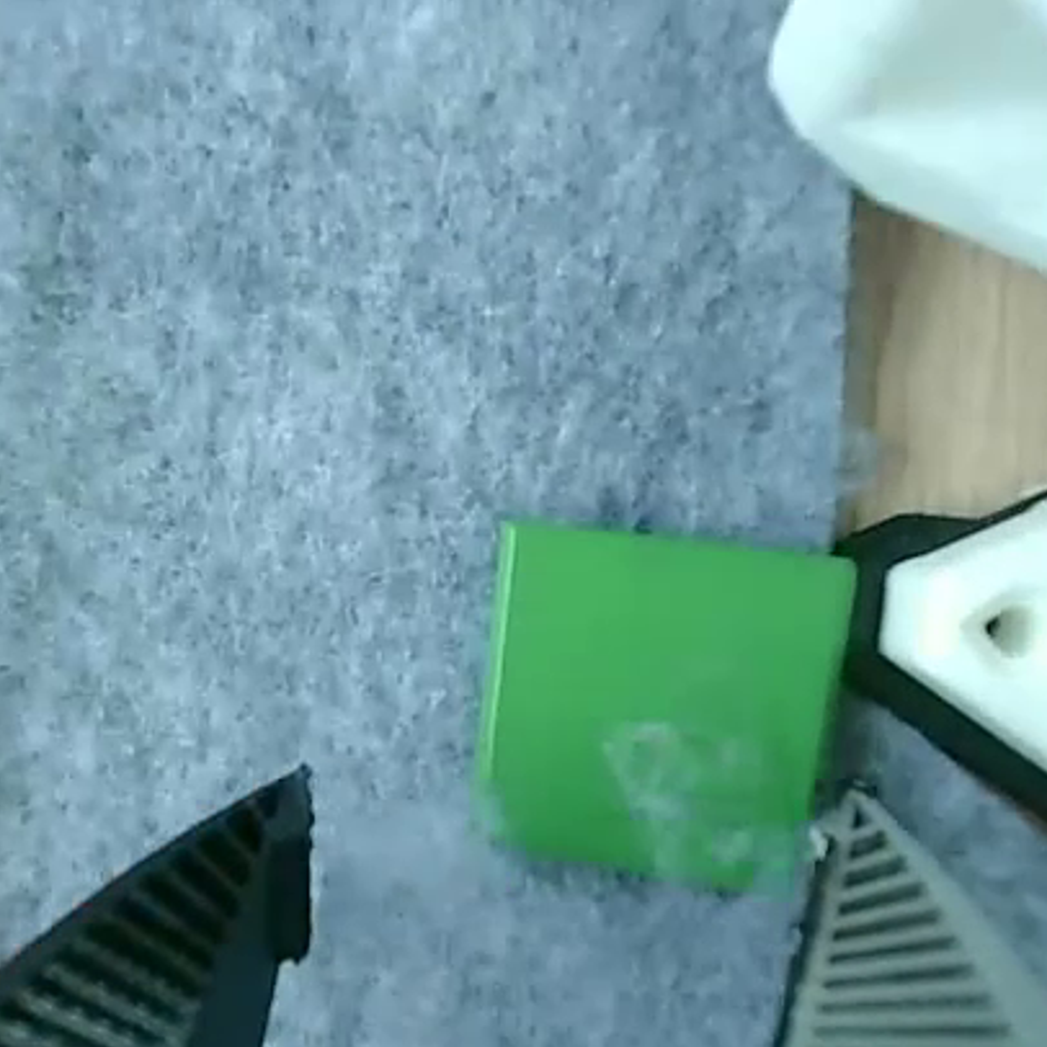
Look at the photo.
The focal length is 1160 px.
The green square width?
Roughly 0.034 m.
